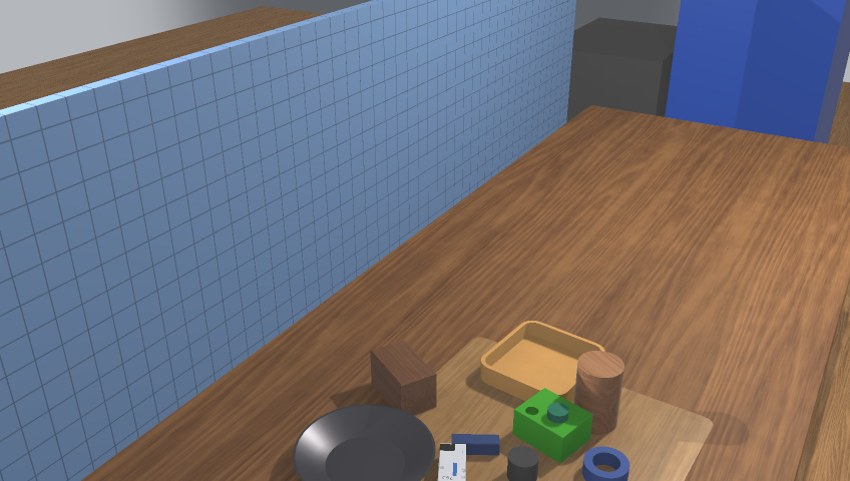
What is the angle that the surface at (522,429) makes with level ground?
90°
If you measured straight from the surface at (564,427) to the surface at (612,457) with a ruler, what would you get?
0.065 m
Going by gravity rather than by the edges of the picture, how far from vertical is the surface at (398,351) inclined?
90°
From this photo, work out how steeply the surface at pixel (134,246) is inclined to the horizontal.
90°
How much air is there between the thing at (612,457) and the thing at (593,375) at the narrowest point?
0.042 m
